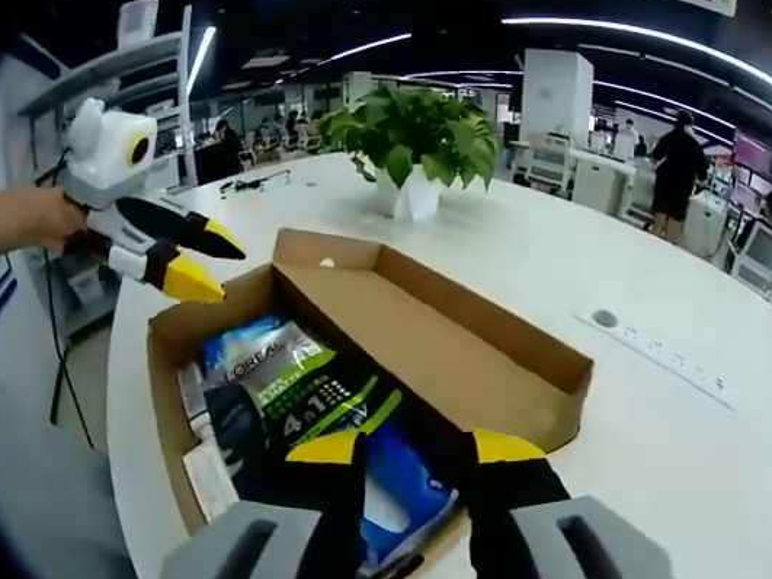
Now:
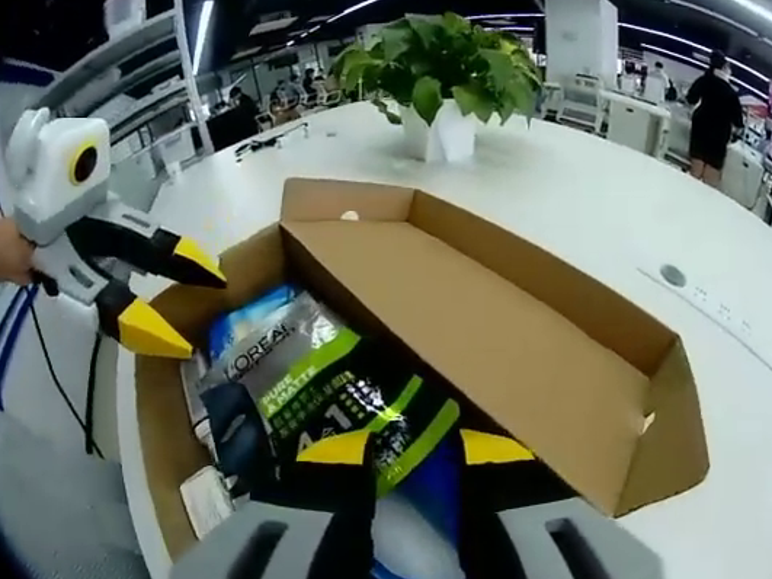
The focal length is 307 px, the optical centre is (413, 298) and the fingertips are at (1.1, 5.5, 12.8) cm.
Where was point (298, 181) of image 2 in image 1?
[289, 231]
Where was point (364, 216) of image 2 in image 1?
[338, 263]
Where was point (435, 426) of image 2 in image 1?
[383, 408]
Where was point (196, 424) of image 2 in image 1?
[192, 418]
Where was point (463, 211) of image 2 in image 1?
[419, 265]
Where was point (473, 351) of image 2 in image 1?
[415, 363]
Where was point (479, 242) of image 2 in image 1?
[430, 290]
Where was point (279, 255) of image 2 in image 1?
[270, 289]
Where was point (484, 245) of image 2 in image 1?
[435, 292]
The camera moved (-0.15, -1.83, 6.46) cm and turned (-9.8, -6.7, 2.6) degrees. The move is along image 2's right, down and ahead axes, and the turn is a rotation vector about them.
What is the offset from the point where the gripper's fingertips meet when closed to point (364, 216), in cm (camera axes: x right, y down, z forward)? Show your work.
Match in image 1: (338, 263)
Lens distortion: small
Without the rotation = (338, 263) rotated by (9.8, 6.7, -2.6) degrees = (371, 212)
Disparity in x = 371 - 364 = 7 px, too small to triangulate
Depth ≈ 29.7 cm
Right of the camera ≈ -4.9 cm
Down from the camera ≈ -8.3 cm
From the fingertips = (right, down, depth) - fingertips = (-4.9, -8.3, 29.7) - (1.1, 5.5, 12.8) = (-6.0, -13.8, 16.9) cm
Is that point where the fingertips would close? no
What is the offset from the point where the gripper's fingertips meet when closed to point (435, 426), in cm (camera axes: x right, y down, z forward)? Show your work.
Match in image 1: (383, 408)
Lens distortion: small
Without the rotation = (383, 408) rotated by (9.8, 6.7, -2.6) degrees = (423, 352)
Disparity in y = 352 - 426 = -74 px
Pixels from centre = 352 - 298 = 54 px
Depth = (focal length · move down - pixels from centre · move ahead) / disparity = (307 · (-1.83) - 54 · 6.46) / (-74) = (-561.81 - 348.84) / (-74) = -910.65 / (-74) = 12.3 cm
Right of the camera ≈ 0.9 cm
Down from the camera ≈ 5.5 cm
From the fingertips = (right, down, depth) - fingertips = (0.9, 5.5, 12.3) - (1.1, 5.5, 12.8) = (-0.2, 0.0, -0.5) cm
Is that point where the fingertips would close? yes
